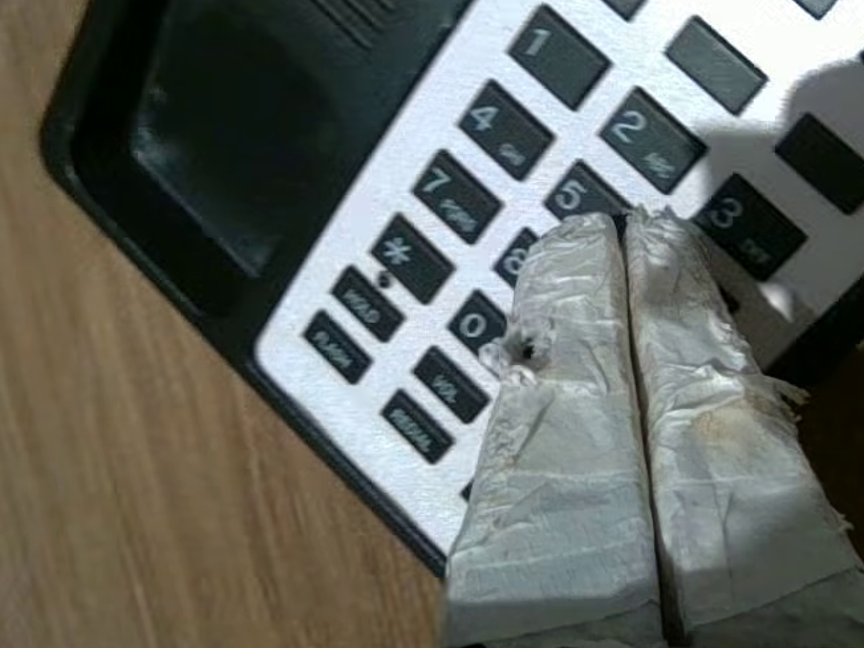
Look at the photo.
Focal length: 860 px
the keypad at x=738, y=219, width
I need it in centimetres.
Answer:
1.0cm.
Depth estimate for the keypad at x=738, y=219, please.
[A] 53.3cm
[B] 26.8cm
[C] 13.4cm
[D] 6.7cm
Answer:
[C]
